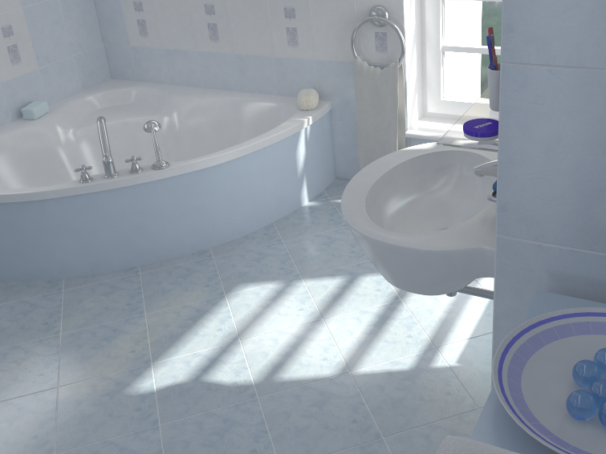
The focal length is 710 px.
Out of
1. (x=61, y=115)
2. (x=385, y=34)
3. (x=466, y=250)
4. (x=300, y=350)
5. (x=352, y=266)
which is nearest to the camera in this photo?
(x=466, y=250)

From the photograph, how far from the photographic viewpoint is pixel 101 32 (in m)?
4.33

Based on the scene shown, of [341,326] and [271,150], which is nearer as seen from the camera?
[341,326]

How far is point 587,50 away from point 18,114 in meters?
3.49

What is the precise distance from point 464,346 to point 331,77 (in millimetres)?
1680

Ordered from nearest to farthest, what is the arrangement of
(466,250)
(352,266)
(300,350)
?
(466,250)
(300,350)
(352,266)

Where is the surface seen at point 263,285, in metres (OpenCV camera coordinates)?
(-0.17, 0.25, 3.08)

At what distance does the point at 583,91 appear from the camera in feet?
3.67

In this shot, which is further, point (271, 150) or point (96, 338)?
point (271, 150)

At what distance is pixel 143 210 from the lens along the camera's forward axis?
126 inches

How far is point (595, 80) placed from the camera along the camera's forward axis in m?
1.10

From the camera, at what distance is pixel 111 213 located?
318 cm

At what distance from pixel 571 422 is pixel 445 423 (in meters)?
1.33

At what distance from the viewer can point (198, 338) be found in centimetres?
280

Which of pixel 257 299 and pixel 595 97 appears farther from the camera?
pixel 257 299

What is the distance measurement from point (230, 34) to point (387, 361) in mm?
2120

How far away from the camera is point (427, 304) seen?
9.30 ft

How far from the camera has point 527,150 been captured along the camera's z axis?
1.21 m

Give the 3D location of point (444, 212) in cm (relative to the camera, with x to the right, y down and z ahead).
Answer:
(40, -4, 201)

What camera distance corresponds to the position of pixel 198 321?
2903 mm

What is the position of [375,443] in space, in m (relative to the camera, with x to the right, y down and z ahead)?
(0.23, 0.67, 2.24)

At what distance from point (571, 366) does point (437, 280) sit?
0.62 m

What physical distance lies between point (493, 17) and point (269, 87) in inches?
49.7
